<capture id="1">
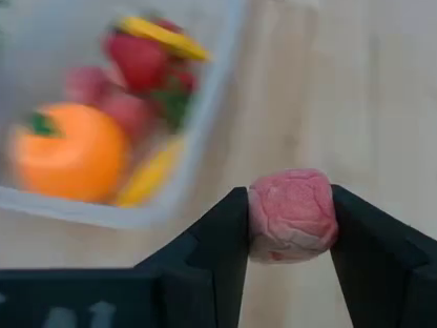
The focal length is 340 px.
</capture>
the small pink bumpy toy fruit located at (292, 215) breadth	2.3 cm
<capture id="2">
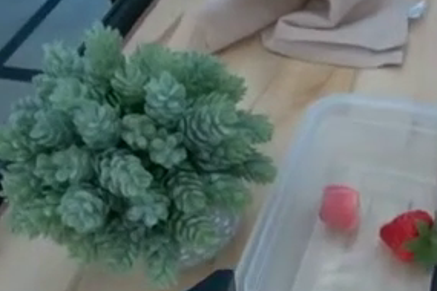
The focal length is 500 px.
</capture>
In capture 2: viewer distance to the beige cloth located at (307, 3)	47.3 cm
